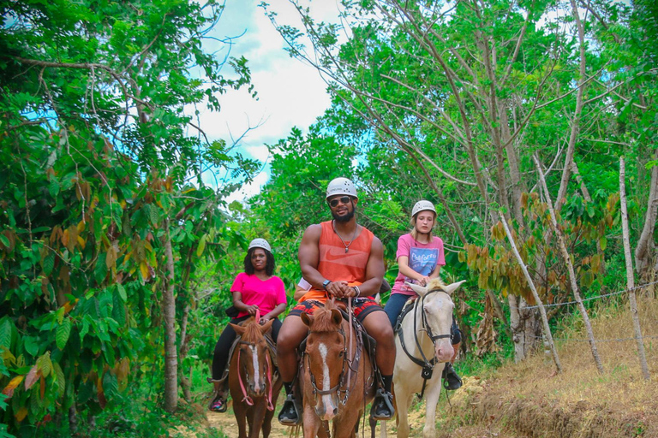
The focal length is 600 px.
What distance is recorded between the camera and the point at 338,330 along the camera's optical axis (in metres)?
4.71

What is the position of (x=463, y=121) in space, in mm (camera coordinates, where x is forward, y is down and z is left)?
(9500, -1543, -2141)

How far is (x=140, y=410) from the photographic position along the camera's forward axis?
1017cm

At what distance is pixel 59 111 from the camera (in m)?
6.02

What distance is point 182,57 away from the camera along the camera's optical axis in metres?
8.27

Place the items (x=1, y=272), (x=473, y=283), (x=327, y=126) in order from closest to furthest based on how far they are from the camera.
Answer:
(x=1, y=272), (x=473, y=283), (x=327, y=126)

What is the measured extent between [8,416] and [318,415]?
2.44 metres

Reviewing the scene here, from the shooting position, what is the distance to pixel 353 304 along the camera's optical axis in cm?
544

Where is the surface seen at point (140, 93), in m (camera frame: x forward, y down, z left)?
(6.45, -1.35, 2.02)

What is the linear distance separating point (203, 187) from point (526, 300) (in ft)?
18.2

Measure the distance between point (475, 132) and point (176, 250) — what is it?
21.6 feet

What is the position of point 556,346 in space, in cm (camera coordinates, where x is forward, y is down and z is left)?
(1040, 222, -395)

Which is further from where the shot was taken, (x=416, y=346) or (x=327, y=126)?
(x=327, y=126)

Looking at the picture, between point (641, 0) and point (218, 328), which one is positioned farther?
point (218, 328)

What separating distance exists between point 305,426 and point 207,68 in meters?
5.02

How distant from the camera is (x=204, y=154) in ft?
21.3

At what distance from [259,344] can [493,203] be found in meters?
4.53

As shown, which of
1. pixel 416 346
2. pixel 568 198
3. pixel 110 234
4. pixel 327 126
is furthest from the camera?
pixel 327 126

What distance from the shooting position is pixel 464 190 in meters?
14.4

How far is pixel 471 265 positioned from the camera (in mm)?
9133

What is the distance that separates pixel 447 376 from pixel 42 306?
469 cm

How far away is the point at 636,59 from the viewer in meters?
6.70

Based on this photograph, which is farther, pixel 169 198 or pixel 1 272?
pixel 169 198
